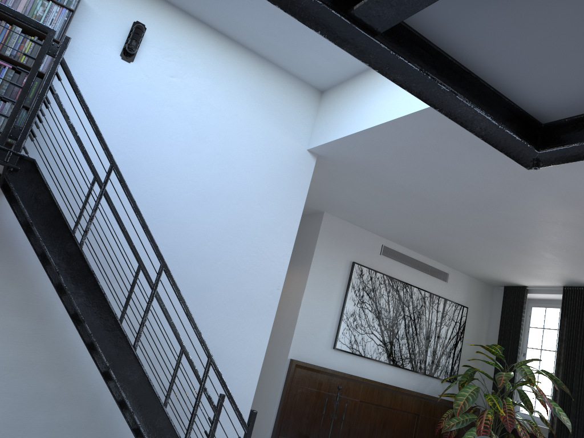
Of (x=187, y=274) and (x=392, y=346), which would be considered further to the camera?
(x=392, y=346)

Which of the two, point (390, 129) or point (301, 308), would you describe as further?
point (301, 308)

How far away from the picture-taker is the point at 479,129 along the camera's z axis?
3.91ft

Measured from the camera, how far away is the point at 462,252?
7.52 meters

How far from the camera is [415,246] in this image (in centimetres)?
787

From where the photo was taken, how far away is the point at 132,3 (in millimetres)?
4474

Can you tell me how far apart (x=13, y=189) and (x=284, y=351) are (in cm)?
463

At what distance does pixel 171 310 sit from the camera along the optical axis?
14.3 ft

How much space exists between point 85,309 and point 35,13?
7.36 ft

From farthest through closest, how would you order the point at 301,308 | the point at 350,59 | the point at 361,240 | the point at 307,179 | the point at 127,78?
the point at 361,240
the point at 301,308
the point at 307,179
the point at 350,59
the point at 127,78

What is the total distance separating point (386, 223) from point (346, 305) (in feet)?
4.38

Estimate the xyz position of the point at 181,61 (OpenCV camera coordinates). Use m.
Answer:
(-1.02, -1.26, 4.66)

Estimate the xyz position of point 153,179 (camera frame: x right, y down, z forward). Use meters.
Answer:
(-1.21, -0.17, 4.40)

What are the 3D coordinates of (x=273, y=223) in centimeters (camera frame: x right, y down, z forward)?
(-18, 25, 499)

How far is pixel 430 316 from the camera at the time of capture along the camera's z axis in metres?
8.15

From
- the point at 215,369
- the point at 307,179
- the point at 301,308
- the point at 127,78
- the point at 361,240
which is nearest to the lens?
the point at 215,369

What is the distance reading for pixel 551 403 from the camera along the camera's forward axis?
22.7ft

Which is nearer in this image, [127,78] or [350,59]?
[127,78]

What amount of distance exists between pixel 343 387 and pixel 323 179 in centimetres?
309

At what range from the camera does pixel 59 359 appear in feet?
12.6

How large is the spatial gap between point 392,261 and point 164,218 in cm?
448

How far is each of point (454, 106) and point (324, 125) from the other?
408 cm

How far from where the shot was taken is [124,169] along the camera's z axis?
428 centimetres
